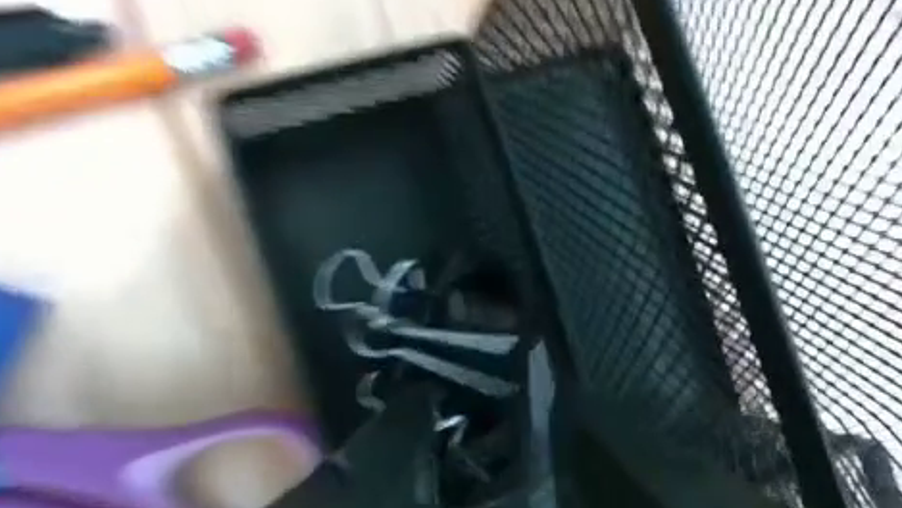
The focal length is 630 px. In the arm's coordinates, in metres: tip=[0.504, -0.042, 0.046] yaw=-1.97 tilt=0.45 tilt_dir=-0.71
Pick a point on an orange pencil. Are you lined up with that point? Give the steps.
Orange pencil: at (122, 77)
Where the gripper would land: (464, 401)
Offset right in the picture ≈ -0.081 m
Offset up in the picture ≈ 0.077 m
Picture right, in the arm's axes = (cos(yaw), sin(yaw)) = (cos(-1.97), sin(-1.97)) = (-0.389, -0.921)
Picture up, in the arm's axes = (-sin(yaw), cos(yaw)) = (0.921, -0.389)
Move = offset right · picture right + offset up · picture up = -0.081 · (-0.389, -0.921) + 0.077 · (0.921, -0.389) = (0.102, 0.045) m
Target = tip + move = (0.504, -0.042) + (0.102, 0.045) = (0.606, 0.003) m
Length of the move = √(0.102² + 0.045²) = 0.111 m
Lined up (within 0.02 m)? 0.111 ≥ 0.02, so no
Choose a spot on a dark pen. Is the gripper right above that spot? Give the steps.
Dark pen: at (6, 41)
Where the gripper would land: (464, 401)
Offset right in the picture ≈ -0.105 m
Offset up in the picture ≈ 0.083 m
Picture right, in the arm's axes = (cos(yaw), sin(yaw)) = (cos(-1.97), sin(-1.97)) = (-0.389, -0.921)
Picture up, in the arm's axes = (-sin(yaw), cos(yaw)) = (0.921, -0.389)
Move = offset right · picture right + offset up · picture up = -0.105 · (-0.389, -0.921) + 0.083 · (0.921, -0.389) = (0.117, 0.064) m
Target = tip + move = (0.504, -0.042) + (0.117, 0.064) = (0.621, 0.022) m
Length of the move = √(0.117² + 0.064²) = 0.133 m
Lined up (within 0.02 m)? 0.133 ≥ 0.02, so no
